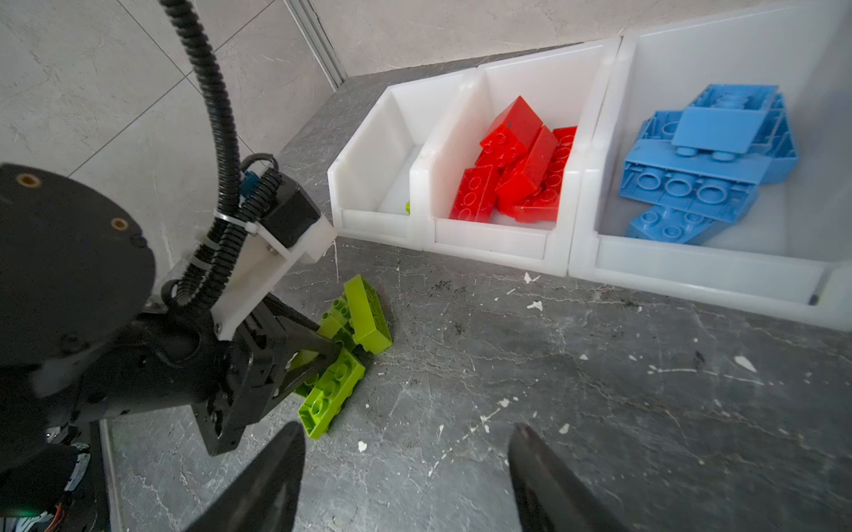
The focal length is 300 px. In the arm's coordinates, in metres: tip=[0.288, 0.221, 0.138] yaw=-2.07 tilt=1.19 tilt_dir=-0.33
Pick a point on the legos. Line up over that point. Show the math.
Legos: pixel (343, 340)
Going straight down, the gripper lands at: (486, 478)
Error right in the image: about -0.109 m
Error up in the image: about 0.101 m
Image right, in the arm's axes = (cos(yaw), sin(yaw)) = (cos(-2.07), sin(-2.07)) = (-0.479, -0.878)
Image up, in the arm's axes = (-sin(yaw), cos(yaw)) = (0.878, -0.479)
Move = error right * image right + error up * image up = -0.109 * (-0.479, -0.878) + 0.101 * (0.878, -0.479) = (0.141, 0.047) m
New position = tip + move = (0.288, 0.221) + (0.141, 0.047) = (0.429, 0.268) m
Length of the move = sqrt(0.141^2 + 0.047^2) = 0.149 m
Lined up to begin with (within 0.02 m)? 0.149 >= 0.02, so no
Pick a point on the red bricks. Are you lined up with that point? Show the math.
Red bricks: pixel (516, 170)
Going straight down, the gripper lands at: (486, 478)
Error right in the image: about 0.070 m
Error up in the image: about 0.194 m
Image right, in the arm's axes = (cos(yaw), sin(yaw)) = (cos(-2.07), sin(-2.07)) = (-0.479, -0.878)
Image up, in the arm's axes = (-sin(yaw), cos(yaw)) = (0.878, -0.479)
Move = error right * image right + error up * image up = 0.070 * (-0.479, -0.878) + 0.194 * (0.878, -0.479) = (0.137, -0.154) m
New position = tip + move = (0.288, 0.221) + (0.137, -0.154) = (0.425, 0.067) m
Length of the move = sqrt(0.137^2 + (-0.154)^2) = 0.206 m
Lined up (within 0.02 m)? 0.206 >= 0.02, so no
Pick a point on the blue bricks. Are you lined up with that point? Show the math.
Blue bricks: pixel (700, 180)
Going straight down, the gripper lands at: (486, 478)
Error right in the image: about 0.165 m
Error up in the image: about 0.128 m
Image right, in the arm's axes = (cos(yaw), sin(yaw)) = (cos(-2.07), sin(-2.07)) = (-0.479, -0.878)
Image up, in the arm's axes = (-sin(yaw), cos(yaw)) = (0.878, -0.479)
Move = error right * image right + error up * image up = 0.165 * (-0.479, -0.878) + 0.128 * (0.878, -0.479) = (0.033, -0.206) m
New position = tip + move = (0.288, 0.221) + (0.033, -0.206) = (0.321, 0.015) m
Length of the move = sqrt(0.033^2 + (-0.206)^2) = 0.209 m
Lined up (within 0.02 m)? 0.209 >= 0.02, so no
